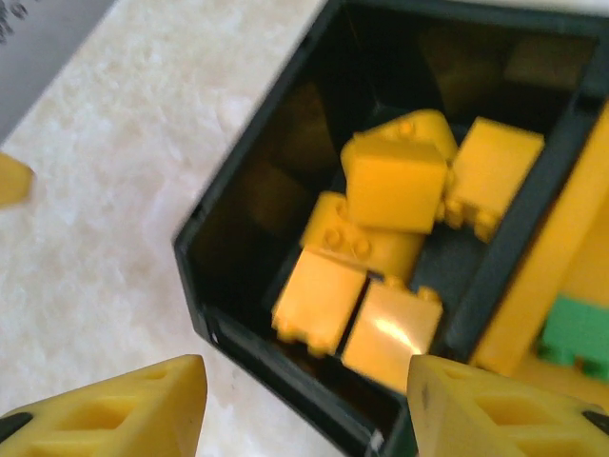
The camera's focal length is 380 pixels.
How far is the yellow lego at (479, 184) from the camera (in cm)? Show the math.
Physical size ≈ 5.1 cm
Edges: (456, 228), (512, 127)
Size in pixels = √((512 − 456)² + (228 − 127)²) = 115 px
Depth = focal length × physical size ÷ size in pixels = 380 × 5.1 ÷ 115 = 16.9 cm
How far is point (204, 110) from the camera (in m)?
0.295
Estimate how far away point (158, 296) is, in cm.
25.4
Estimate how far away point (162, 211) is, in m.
0.277
